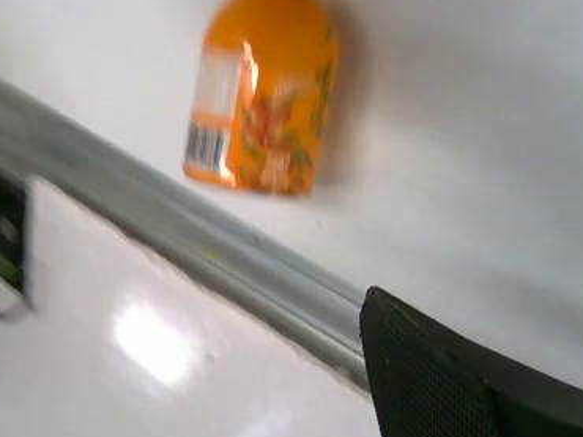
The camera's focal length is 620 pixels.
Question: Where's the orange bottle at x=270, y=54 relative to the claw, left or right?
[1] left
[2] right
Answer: 2

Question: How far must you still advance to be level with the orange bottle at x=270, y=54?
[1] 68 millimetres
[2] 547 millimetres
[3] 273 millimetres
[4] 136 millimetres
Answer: 4

